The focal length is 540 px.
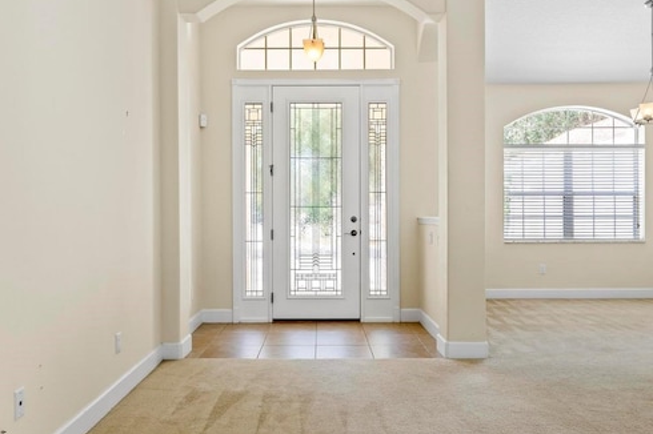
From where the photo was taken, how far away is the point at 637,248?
279 inches

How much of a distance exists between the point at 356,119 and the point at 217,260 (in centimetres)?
204

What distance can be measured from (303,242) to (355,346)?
4.69 ft

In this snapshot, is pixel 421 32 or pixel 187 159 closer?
pixel 187 159

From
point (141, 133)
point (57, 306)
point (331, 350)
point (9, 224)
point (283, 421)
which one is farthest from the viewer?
point (331, 350)

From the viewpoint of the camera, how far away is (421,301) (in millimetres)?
5497

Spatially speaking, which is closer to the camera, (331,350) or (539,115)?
(331,350)

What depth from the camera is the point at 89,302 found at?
274cm

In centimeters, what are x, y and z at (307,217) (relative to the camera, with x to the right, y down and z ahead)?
(-20, 1, 559)

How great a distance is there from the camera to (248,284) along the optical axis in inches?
221

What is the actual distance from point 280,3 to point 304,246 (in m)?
2.53

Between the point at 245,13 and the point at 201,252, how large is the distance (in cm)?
251

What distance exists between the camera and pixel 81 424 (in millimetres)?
2639

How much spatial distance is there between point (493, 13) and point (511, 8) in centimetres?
18

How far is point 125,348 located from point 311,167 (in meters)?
2.84

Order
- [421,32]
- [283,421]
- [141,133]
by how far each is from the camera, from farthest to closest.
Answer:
[421,32]
[141,133]
[283,421]

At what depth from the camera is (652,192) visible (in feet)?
23.3

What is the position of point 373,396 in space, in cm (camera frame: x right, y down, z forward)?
(28, 108, 328)

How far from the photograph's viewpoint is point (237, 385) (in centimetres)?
345

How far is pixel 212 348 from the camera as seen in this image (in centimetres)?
447

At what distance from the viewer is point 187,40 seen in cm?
453

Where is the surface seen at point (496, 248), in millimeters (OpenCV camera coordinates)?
(2189, 403, 7057)
